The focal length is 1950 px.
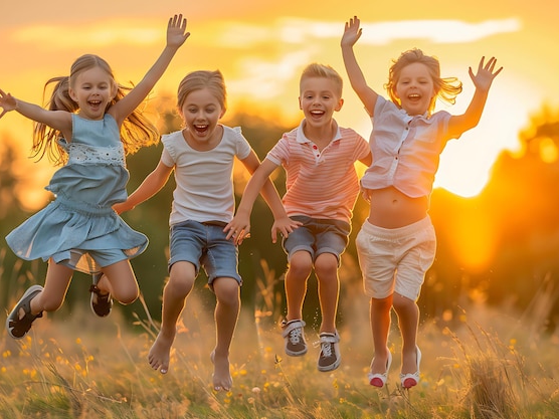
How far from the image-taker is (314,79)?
46.6 feet

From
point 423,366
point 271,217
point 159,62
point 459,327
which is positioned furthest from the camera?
point 271,217

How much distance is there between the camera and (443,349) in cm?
2508

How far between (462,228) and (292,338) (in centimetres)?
2366

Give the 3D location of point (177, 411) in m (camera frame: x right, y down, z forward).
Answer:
(-0.80, 1.58, 15.27)

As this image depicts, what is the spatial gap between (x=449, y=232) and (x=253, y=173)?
2270cm

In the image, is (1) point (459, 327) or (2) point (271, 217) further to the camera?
(2) point (271, 217)

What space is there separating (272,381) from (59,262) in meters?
4.02

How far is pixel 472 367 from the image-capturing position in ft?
47.6

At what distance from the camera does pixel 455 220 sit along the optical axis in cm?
3765

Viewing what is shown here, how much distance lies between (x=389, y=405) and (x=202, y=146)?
2380 millimetres

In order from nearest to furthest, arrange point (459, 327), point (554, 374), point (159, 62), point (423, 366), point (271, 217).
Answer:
point (159, 62)
point (554, 374)
point (423, 366)
point (459, 327)
point (271, 217)

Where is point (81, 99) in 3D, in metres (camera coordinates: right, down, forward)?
(-1.45, -0.80, 14.26)

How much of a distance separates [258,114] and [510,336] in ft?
70.4

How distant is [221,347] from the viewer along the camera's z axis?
1445cm

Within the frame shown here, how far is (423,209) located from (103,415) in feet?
9.99

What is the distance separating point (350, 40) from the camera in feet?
47.0

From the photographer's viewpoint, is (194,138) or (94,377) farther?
(94,377)

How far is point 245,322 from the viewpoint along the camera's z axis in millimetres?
30060

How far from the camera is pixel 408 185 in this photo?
555 inches

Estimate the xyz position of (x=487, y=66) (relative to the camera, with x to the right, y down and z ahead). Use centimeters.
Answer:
(148, -102, 1387)

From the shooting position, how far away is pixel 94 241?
1431 cm

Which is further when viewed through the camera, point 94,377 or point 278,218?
point 94,377
